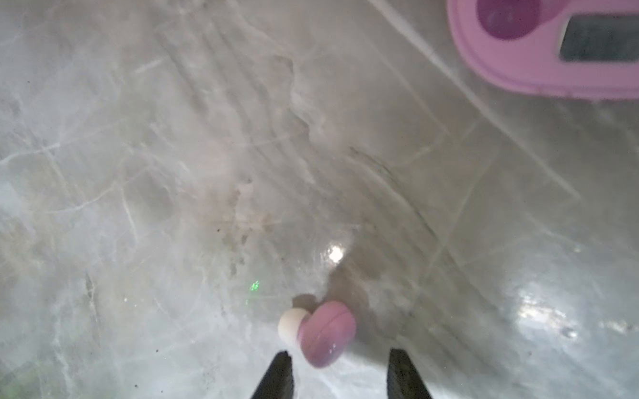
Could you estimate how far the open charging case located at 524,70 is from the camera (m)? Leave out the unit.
0.066
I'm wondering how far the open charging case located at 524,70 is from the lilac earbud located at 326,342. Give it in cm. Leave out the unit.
9.0
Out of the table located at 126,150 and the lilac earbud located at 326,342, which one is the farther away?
table
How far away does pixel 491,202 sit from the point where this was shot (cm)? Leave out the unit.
9.0
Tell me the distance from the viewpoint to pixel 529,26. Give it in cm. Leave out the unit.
6.9
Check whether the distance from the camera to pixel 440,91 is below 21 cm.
Yes
